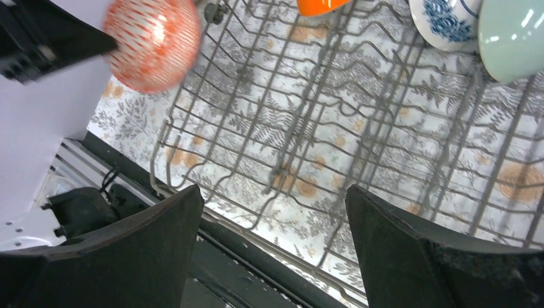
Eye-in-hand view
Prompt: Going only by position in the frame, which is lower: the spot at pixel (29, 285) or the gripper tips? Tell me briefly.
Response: The spot at pixel (29, 285) is lower in the frame.

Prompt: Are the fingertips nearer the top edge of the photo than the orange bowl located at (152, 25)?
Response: No.

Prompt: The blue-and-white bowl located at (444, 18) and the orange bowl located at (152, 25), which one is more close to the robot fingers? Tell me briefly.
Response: Looks like the orange bowl.

